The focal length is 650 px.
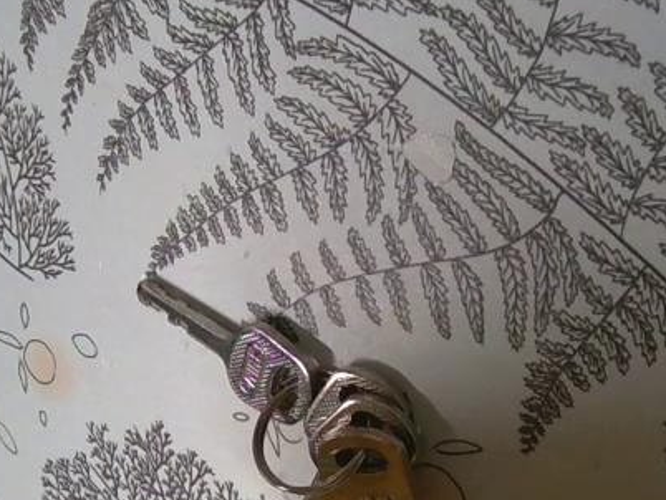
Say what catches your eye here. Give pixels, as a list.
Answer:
- ring (259, 452)

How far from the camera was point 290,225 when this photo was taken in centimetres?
9.7

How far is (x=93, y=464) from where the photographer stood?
0.13 meters

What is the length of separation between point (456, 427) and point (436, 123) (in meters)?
0.04

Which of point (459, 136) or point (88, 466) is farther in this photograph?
point (88, 466)

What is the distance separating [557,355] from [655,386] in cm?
1.2

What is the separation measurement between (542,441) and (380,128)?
0.05 metres

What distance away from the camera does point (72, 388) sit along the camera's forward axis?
12.5 cm

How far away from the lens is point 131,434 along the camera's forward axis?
119 millimetres

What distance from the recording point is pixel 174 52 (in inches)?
4.08

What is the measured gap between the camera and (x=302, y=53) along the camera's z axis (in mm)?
93

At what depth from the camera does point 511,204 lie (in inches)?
3.19

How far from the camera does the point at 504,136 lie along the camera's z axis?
81mm

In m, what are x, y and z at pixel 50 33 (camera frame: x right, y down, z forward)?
(-0.048, -0.036, 0.116)

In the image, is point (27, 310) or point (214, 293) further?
point (27, 310)

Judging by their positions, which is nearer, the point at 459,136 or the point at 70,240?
the point at 459,136

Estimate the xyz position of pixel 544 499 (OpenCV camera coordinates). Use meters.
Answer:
(0.028, 0.034, 0.083)

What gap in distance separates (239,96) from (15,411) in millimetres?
84
